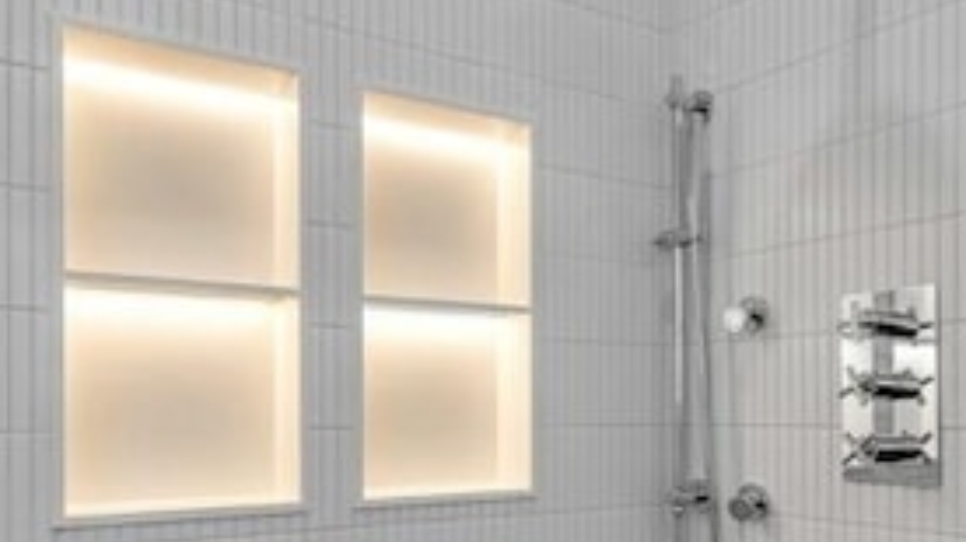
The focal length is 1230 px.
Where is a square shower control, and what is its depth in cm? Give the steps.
Pixel: (890, 386)
Endpoints: (890, 288), (890, 484)
Size in the image = 484 - 288 = 196 px
Physical size ~ 28.5 cm
Depth = focal length * physical size / size in the image = 1230 * 28.5 / 196 = 178.9 cm
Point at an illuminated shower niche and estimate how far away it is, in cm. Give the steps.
Pixel: (180, 281)
Endpoints: (169, 47), (187, 508)
Size in the image = sqrt((187 - 169)**2 + (508 - 47)**2) = 461 px
Physical size ~ 66.7 cm
Depth = focal length * physical size / size in the image = 1230 * 66.7 / 461 = 178.0 cm
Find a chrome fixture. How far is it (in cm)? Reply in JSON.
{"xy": [694, 428], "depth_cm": 214.1}
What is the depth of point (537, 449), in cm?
202.4
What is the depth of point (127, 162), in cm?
174.0
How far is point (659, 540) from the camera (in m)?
2.181
